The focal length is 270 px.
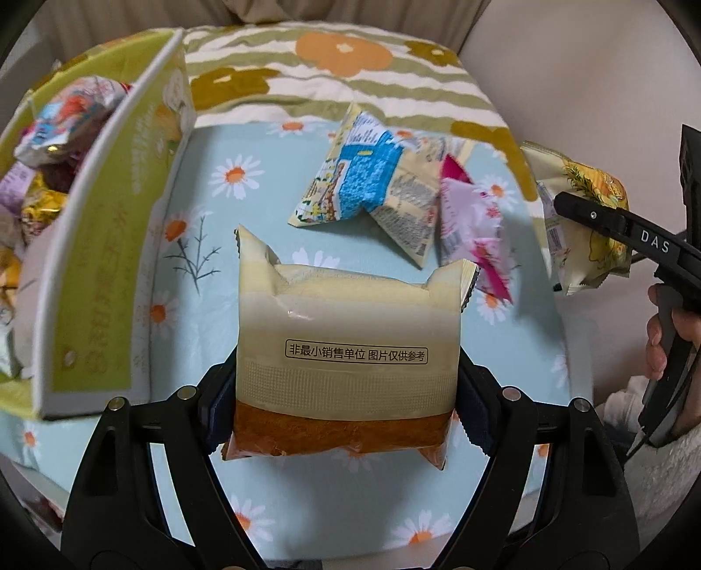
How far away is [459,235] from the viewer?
0.654 feet

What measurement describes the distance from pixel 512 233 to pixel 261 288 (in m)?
0.269

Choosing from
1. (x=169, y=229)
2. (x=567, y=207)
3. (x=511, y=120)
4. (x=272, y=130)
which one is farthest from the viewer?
(x=511, y=120)

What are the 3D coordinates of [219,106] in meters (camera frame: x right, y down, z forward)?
(-0.296, -0.372, 0.474)

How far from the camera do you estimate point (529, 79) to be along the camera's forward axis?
56.2 cm

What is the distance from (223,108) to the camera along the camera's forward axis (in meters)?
0.473

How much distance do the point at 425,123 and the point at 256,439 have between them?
2.182ft

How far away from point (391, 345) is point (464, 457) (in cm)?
18.4

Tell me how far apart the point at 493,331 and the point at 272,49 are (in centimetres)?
86.3

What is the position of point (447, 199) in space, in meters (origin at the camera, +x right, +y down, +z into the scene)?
(0.073, -0.053, 0.187)

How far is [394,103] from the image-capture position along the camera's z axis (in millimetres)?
572

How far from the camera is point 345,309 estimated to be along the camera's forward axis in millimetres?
82

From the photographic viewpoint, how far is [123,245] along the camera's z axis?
12.4 cm

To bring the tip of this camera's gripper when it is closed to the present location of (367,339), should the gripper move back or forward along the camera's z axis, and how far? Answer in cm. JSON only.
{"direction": "back", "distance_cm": 5.0}

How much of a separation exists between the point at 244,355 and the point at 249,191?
17.9 cm

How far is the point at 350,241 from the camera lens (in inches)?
8.50

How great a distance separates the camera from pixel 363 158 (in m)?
0.178

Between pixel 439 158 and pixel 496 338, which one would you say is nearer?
pixel 439 158

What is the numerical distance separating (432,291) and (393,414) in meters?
0.044

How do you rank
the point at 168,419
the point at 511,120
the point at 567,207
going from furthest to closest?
the point at 511,120, the point at 567,207, the point at 168,419

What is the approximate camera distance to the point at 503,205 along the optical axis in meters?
0.265

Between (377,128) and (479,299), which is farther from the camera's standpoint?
(479,299)

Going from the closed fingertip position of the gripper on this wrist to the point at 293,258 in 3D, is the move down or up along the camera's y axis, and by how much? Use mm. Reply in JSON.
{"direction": "up", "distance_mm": 44}

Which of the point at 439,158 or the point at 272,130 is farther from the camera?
the point at 272,130

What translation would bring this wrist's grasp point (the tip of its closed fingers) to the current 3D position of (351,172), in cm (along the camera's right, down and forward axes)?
(0.1, -10.4, 5.1)

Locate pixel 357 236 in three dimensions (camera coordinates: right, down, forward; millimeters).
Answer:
(6, -28, 218)

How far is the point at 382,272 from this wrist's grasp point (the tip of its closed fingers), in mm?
92
